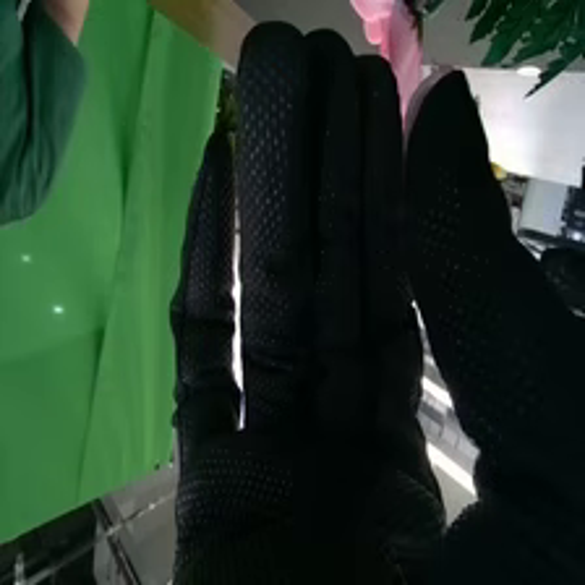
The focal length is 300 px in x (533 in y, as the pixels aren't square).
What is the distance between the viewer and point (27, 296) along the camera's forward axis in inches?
39.60

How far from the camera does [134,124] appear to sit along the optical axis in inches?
41.59

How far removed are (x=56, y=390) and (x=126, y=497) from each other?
1947 mm

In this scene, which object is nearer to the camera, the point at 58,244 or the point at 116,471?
the point at 58,244

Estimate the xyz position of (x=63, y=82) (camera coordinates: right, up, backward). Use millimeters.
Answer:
(-465, 236, -588)

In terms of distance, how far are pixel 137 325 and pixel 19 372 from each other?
1.270ft

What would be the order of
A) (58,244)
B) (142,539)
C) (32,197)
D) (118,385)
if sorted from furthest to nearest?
(142,539), (118,385), (58,244), (32,197)

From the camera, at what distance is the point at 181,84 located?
1.13 metres

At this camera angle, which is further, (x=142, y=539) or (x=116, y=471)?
(x=142, y=539)

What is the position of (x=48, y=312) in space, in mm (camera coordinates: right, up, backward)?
(-892, -44, -1056)

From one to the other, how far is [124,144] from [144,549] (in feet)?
7.68

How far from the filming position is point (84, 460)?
126.4 cm

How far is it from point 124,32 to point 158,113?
177mm

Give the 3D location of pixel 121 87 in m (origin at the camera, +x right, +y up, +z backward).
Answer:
(-0.596, 0.392, -1.005)

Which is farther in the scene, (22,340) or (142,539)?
(142,539)

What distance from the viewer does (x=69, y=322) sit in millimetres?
1099

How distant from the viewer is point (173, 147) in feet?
3.78

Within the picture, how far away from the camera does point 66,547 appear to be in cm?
254.6

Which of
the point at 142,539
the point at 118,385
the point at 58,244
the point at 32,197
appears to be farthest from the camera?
the point at 142,539

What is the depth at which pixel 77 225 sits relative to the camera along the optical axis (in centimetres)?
102.5

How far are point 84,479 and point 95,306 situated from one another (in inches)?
18.97

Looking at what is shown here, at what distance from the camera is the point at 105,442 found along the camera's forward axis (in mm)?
1287

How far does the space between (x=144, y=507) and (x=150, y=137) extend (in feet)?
8.04
